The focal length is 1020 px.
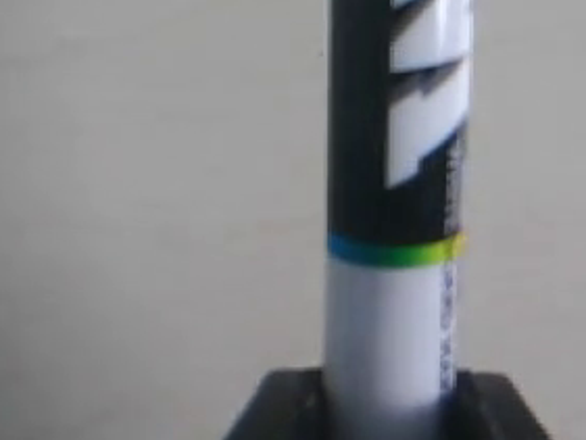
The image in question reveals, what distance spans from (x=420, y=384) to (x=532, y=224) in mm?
60

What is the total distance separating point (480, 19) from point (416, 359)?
0.068m

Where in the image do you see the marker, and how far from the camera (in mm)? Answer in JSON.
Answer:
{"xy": [403, 78], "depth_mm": 92}

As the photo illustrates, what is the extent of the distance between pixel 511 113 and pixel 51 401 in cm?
8.0

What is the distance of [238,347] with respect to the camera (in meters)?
0.154

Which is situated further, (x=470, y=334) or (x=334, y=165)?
(x=470, y=334)

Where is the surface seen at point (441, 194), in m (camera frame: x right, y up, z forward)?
(0.014, 0.002, 0.096)

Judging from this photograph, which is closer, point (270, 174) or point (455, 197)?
point (455, 197)

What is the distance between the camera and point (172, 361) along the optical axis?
0.154 m

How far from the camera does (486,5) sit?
150 mm

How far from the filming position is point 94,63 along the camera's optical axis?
0.149 m

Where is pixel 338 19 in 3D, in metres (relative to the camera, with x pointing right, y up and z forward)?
(0.004, 0.018, 0.094)

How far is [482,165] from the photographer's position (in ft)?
0.501

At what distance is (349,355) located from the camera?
102 mm

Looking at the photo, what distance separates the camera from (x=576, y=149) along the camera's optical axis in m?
0.153

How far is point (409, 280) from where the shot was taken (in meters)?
0.098

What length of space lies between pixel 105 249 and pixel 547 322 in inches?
2.64
